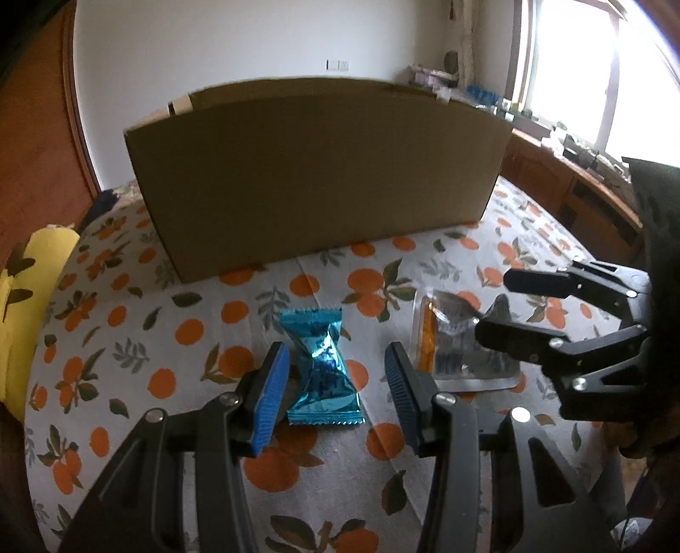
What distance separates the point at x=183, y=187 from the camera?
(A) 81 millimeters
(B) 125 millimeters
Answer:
B
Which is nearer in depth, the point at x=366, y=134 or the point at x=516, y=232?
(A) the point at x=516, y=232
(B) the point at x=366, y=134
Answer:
B
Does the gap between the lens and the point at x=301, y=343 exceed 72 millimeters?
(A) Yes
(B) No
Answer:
A
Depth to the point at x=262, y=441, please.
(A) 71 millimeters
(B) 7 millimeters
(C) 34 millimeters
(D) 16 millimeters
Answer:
A
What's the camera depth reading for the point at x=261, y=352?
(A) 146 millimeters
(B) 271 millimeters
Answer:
A
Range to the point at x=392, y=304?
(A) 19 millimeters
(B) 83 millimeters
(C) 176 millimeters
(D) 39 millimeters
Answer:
C
